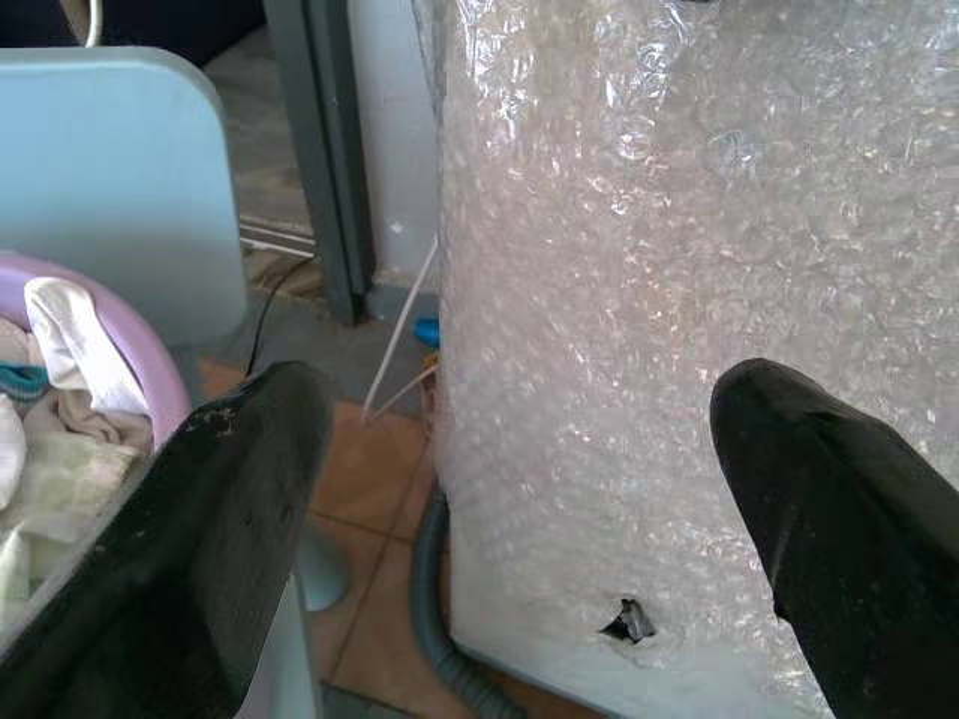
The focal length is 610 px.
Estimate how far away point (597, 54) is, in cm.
13.9
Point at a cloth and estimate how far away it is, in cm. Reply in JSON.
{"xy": [81, 355], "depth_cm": 25.2}
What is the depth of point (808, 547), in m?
0.074
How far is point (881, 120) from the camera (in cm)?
12.2
